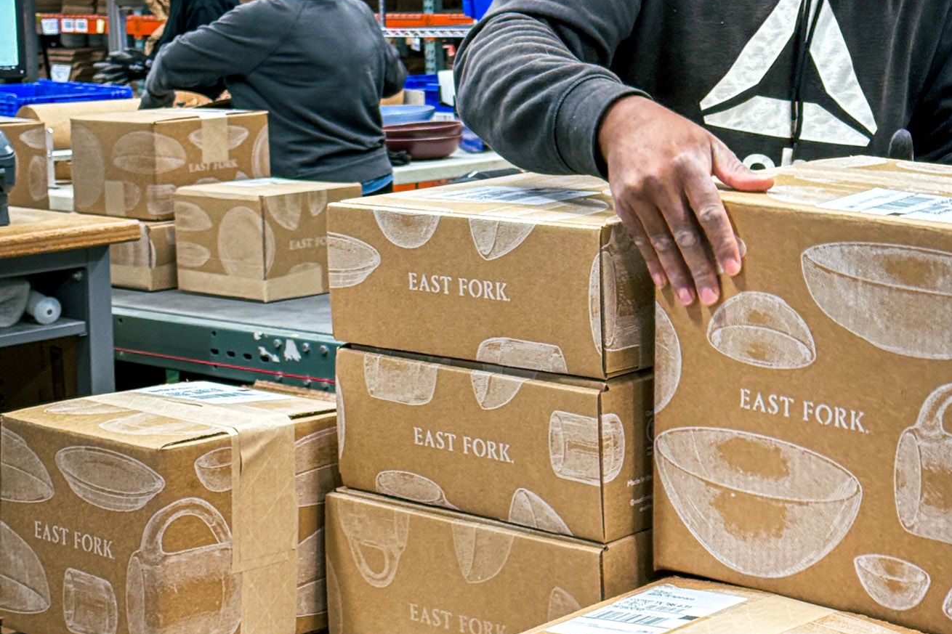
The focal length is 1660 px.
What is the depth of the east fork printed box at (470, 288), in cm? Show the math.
Edge pixels: (328, 267), (652, 281)
Physical span ≈ 28.1 cm
Span in pixels = √((652 − 328)² + (281 − 267)²) = 324 px
Distance = focal length × physical span ÷ span in pixels = 1660 × 28.1 ÷ 324 = 144.0 cm
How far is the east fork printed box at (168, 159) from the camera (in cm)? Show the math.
Edge pixels: (71, 164), (270, 164)
Physical span ≈ 39.7 cm
Span in pixels = 270 − 71 = 199 px
Distance = focal length × physical span ÷ span in pixels = 1660 × 39.7 ÷ 199 = 331.2 cm
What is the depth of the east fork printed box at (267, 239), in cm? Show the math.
Edge pixels: (174, 195), (359, 195)
Physical span ≈ 35.7 cm
Span in pixels = 359 − 174 = 185 px
Distance = focal length × physical span ÷ span in pixels = 1660 × 35.7 ÷ 185 = 320.3 cm
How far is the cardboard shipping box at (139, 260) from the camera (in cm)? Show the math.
Edge pixels: (143, 221), (143, 290)
Physical span ≈ 13.7 cm
Span in pixels = 290 − 221 = 69 px
Distance = focal length × physical span ÷ span in pixels = 1660 × 13.7 ÷ 69 = 329.6 cm
